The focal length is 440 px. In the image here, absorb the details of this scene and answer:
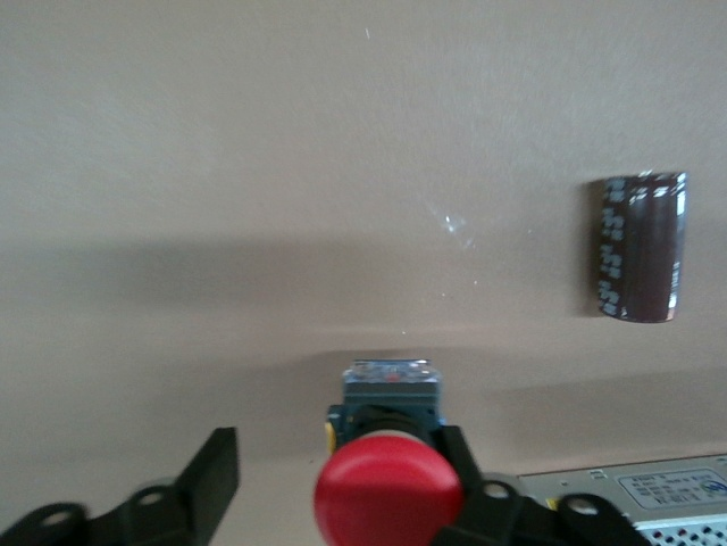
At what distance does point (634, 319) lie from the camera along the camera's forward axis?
0.183 metres

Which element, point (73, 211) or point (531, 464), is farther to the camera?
point (531, 464)

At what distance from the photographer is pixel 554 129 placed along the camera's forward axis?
191mm

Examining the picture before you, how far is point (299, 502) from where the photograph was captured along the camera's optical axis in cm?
22.3

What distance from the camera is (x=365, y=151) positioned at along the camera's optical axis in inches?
7.53

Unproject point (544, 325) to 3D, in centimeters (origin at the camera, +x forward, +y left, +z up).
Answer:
(20.8, -8.4, -2.3)

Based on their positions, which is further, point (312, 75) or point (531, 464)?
point (531, 464)

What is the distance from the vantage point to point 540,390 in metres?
0.214

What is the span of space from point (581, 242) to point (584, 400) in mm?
79

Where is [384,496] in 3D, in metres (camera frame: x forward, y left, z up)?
(0.123, -0.005, -0.061)

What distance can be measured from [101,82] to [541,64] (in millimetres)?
186

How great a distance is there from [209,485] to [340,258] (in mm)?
106

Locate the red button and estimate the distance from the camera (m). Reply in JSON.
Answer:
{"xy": [387, 496], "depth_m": 0.123}

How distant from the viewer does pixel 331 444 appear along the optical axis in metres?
0.161

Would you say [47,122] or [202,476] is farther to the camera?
[47,122]

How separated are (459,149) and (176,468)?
0.670 ft

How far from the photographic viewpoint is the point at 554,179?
19.5 centimetres

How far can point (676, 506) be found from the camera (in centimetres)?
19.4
